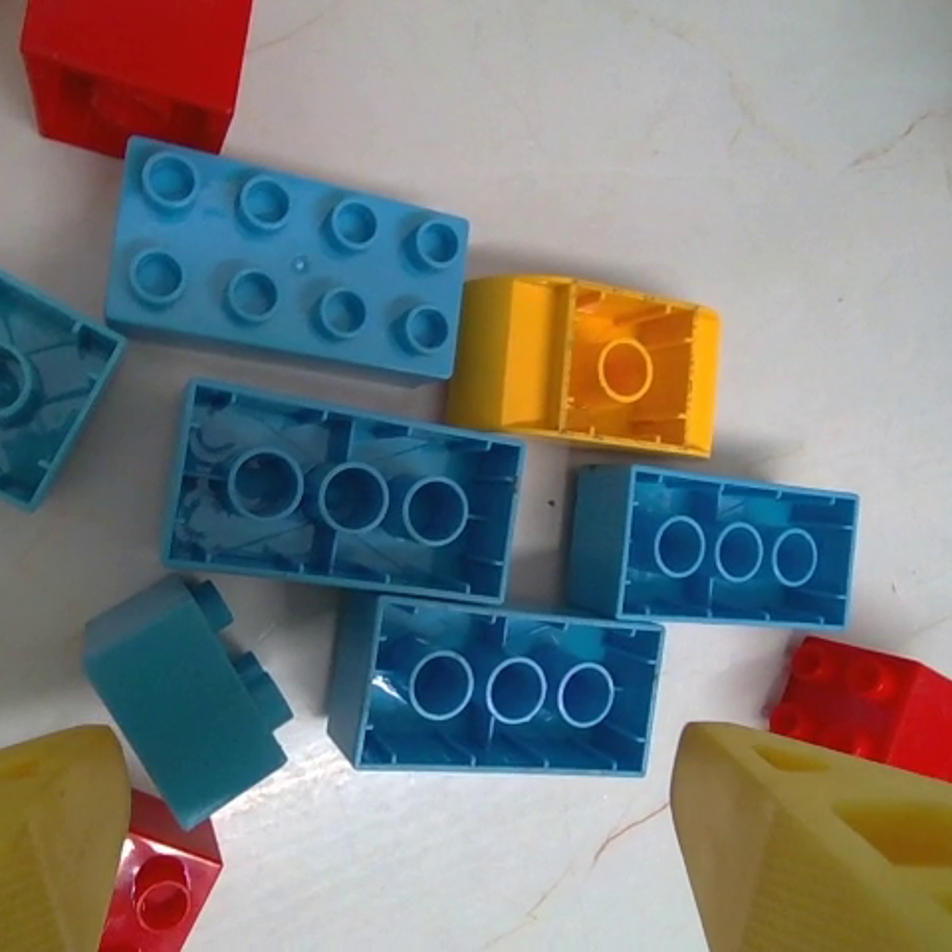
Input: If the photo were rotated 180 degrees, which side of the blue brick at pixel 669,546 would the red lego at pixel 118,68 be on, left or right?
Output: right
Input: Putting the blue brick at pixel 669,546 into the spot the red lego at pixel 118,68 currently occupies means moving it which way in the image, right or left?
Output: left
